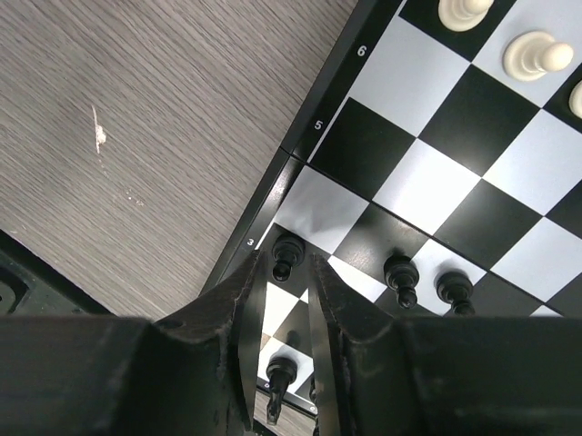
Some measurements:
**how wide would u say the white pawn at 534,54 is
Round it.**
2 cm

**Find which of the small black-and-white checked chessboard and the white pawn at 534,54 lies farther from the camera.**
the small black-and-white checked chessboard

